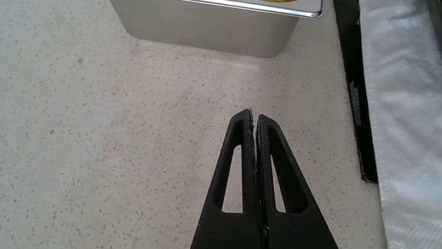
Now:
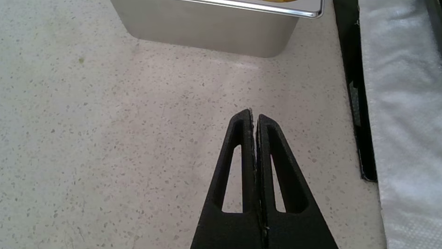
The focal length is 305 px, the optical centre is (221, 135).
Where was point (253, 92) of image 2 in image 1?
[253, 93]
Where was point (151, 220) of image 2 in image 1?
[150, 221]
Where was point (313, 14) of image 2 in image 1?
[313, 14]
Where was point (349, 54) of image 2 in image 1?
[350, 55]
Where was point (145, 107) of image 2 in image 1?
[144, 108]
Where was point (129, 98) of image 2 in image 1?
[128, 99]
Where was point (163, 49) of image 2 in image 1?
[163, 49]
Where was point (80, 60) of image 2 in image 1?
[79, 60]
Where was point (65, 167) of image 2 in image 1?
[64, 168]
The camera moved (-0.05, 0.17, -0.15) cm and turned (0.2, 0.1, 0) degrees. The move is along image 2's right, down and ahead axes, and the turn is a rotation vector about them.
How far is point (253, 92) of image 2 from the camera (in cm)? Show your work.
Match in image 1: (253, 93)
Lens distortion: small
Without the rotation = (253, 93) rotated by (-0.2, -0.1, 0) degrees = (252, 94)
Parallax in y = 94 - 92 = 2 px, too small to triangulate
Depth ≈ 30.7 cm
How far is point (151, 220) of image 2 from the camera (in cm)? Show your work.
Match in image 1: (150, 221)
Lens distortion: small
Without the rotation = (150, 221) rotated by (-0.2, -0.1, 0) degrees = (149, 222)
Parallax in x = 149 - 151 = -2 px, too small to triangulate
Depth ≈ 25.7 cm
